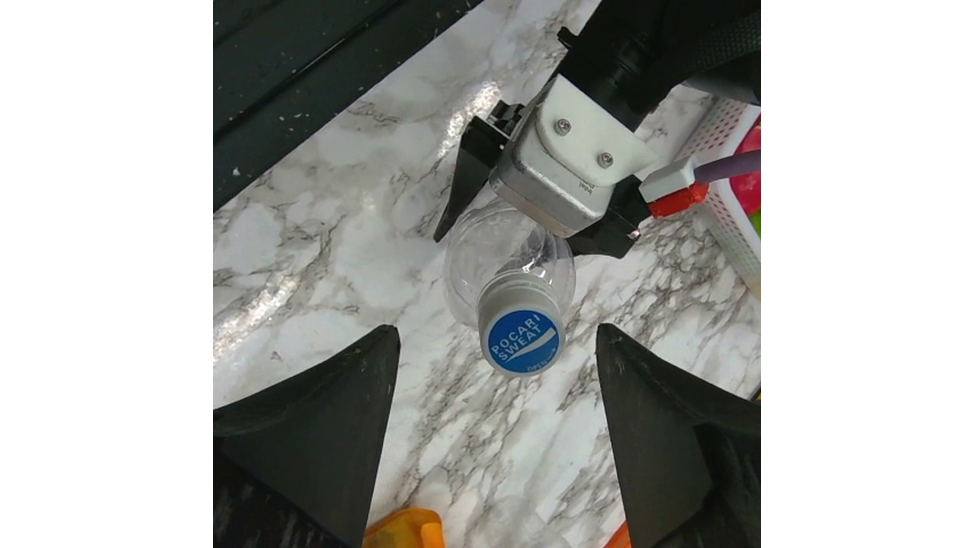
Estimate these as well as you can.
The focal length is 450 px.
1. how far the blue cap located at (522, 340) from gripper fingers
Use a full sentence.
From the fingertips, the distance to the blue cap located at (522, 340) comes to 0.009m.
